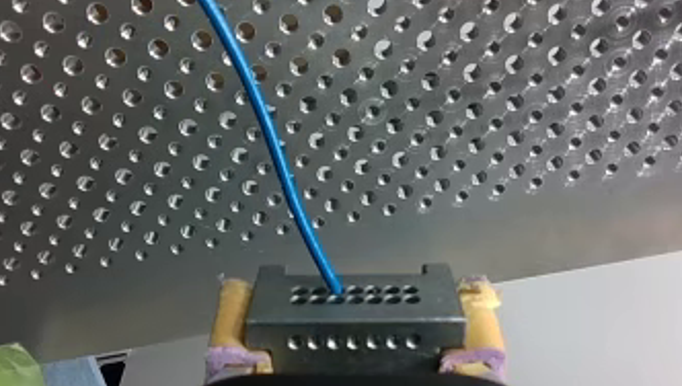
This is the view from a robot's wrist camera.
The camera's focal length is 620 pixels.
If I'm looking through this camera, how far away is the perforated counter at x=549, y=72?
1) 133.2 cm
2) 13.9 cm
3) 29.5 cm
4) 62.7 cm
3
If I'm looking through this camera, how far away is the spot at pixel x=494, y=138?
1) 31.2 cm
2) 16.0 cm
1
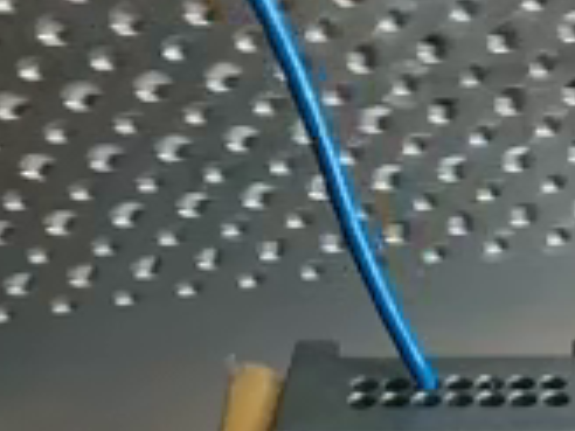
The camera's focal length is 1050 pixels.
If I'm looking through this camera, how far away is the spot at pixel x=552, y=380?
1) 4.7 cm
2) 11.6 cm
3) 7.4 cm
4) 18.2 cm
2
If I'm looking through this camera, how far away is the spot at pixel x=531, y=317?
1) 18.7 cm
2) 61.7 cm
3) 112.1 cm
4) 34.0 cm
4
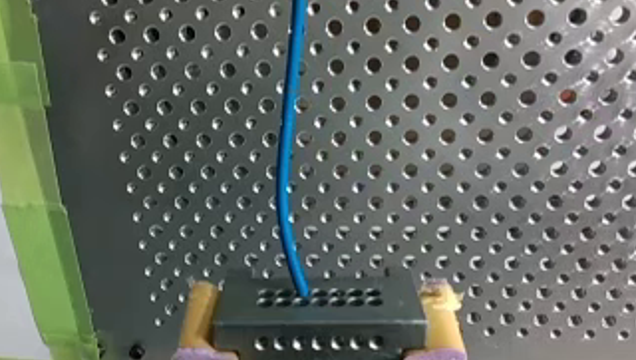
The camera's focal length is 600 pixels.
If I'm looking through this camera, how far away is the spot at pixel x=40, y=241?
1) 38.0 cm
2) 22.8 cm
1
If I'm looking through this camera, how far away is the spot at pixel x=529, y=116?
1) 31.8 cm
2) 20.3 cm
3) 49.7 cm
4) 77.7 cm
1
